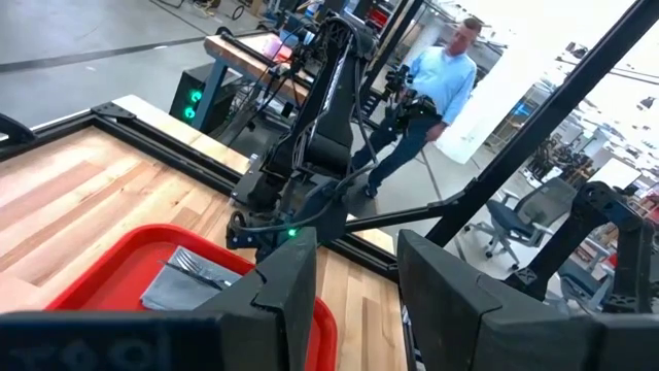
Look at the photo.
The distance between the lens and the surface at (140, 223) is 1.8 ft.
From where the picture was taken, the surface at (520, 110) is about 15.7 ft away.
The surface at (351, 69) has a depth from the camera of 1.7 ft.
The surface at (520, 110) lies at a distance from the surface at (203, 119) of about 15.1 ft.
Relative to the camera, the surface at (117, 73) sits at a depth of 8.6 ft.
